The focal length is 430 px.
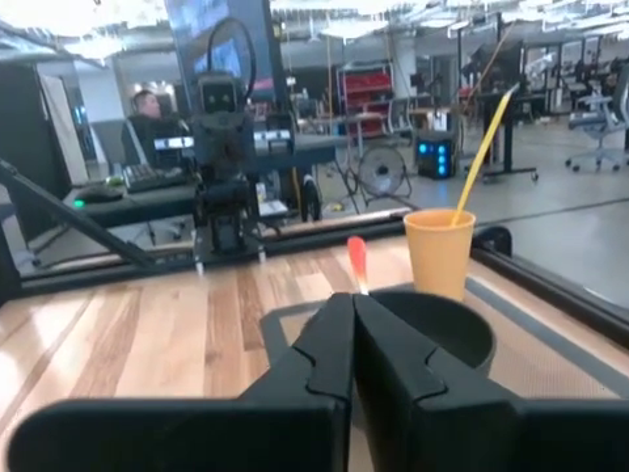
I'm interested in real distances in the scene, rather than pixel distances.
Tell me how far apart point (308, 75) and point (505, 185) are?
2.481 m

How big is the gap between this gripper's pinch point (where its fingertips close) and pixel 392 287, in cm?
48.8

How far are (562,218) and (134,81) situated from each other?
4.180 m

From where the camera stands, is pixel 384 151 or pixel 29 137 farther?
pixel 384 151

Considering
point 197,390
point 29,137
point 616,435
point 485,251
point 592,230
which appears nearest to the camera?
point 616,435

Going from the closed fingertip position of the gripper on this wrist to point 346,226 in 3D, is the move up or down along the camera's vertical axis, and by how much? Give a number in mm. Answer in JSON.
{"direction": "up", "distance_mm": 38}

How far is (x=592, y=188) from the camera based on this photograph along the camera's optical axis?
4204 millimetres

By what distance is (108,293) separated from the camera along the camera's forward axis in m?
0.666

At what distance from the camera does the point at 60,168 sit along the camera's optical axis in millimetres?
3635

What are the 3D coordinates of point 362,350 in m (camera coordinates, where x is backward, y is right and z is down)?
(-0.087, 0.010, 0.023)

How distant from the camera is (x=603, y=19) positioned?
4892mm

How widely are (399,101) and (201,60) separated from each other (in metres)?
4.162

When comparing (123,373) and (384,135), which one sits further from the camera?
(384,135)

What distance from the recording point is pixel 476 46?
490.7 cm

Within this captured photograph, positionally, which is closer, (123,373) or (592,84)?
(123,373)

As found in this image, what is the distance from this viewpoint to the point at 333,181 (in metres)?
4.712

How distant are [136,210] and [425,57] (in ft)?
15.424

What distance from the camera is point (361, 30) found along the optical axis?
15.377 ft

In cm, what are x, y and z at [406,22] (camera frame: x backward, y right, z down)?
(-474.3, 102.8, -237.3)

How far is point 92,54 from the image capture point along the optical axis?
408.3 centimetres

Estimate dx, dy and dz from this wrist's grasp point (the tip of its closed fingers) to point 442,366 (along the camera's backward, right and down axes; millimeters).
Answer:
(42, 11, 1)

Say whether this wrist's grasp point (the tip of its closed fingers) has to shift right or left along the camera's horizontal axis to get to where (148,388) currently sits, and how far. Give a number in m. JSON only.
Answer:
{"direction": "left", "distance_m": 0.174}

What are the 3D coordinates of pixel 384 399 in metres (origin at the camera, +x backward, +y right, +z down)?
(-0.074, 0.012, 0.029)

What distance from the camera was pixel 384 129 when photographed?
5105mm

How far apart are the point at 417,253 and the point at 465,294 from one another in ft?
0.324

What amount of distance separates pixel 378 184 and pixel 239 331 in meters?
4.160

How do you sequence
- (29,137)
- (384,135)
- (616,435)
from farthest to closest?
1. (384,135)
2. (29,137)
3. (616,435)
